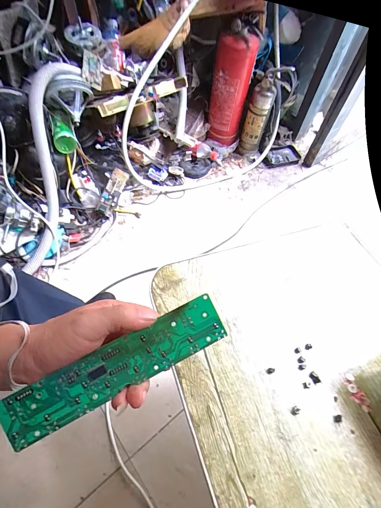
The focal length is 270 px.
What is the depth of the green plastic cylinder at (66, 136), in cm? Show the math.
Edges: (58, 118), (64, 154)
True size ~ 12.1 cm
Size in pixels = sqrt((64 - 58)**2 + (154 - 118)**2) = 36 px
Distance = focal length * true size / size in pixels = 270 * 12.1 / 36 = 90.8 cm
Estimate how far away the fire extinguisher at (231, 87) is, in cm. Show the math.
Edges: (242, 29), (215, 141)
True size ~ 46.0 cm
Size in pixels = sqrt((242 - 215)**2 + (141 - 29)**2) = 115 px
Distance = focal length * true size / size in pixels = 270 * 46.0 / 115 = 108.0 cm
